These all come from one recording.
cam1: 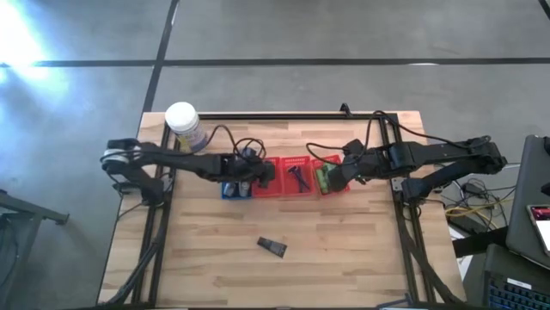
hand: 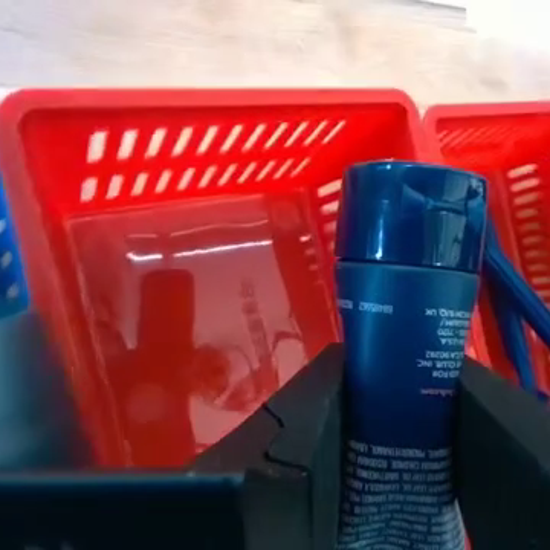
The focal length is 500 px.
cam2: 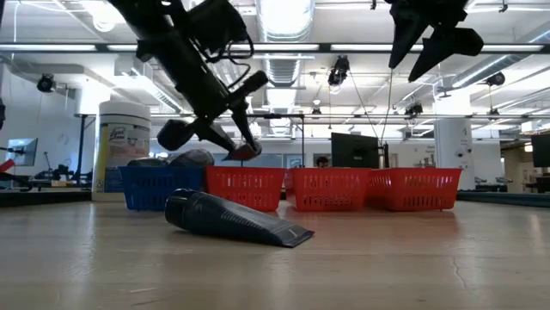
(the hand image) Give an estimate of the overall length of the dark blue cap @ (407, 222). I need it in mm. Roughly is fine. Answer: 26 millimetres, roughly.
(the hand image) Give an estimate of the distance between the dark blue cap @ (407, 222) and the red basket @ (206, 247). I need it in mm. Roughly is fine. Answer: They're about 124 millimetres apart.
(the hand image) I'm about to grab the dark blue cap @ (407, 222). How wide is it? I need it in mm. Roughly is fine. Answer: Just about 17 millimetres.
